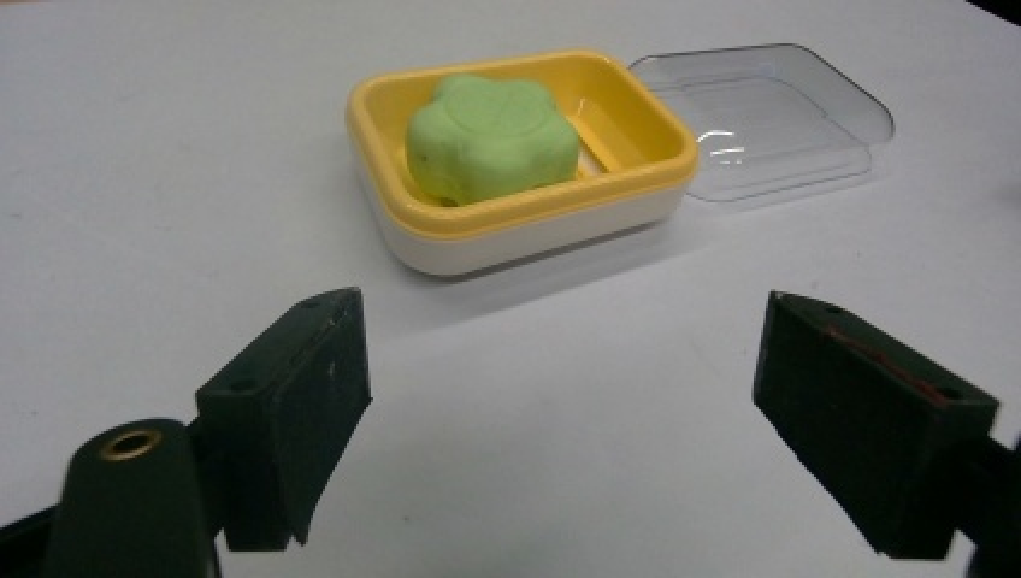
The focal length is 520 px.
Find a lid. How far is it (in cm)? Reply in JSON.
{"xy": [788, 126], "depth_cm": 29.6}
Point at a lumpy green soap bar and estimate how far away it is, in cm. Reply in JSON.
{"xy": [490, 136], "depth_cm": 18.2}
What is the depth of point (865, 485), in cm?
7.1
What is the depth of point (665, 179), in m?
0.202
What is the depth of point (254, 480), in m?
0.065
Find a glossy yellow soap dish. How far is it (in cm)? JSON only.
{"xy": [622, 193], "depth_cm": 19.6}
